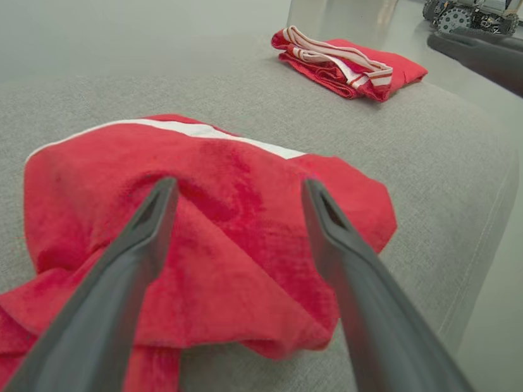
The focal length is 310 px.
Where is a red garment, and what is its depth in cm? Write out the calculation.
Position in the image: (359, 71)
Edges: (338, 94), (352, 44)
Size in pixels = sqrt((352 - 338)^2 + (94 - 44)^2) = 52 px
Physical size: about 6.8 cm
Depth = focal length * physical size / size in pixels = 310 * 6.8 / 52 = 40.5 cm
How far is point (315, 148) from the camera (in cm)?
29.3
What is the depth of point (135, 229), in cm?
8.2
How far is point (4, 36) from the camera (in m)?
0.56
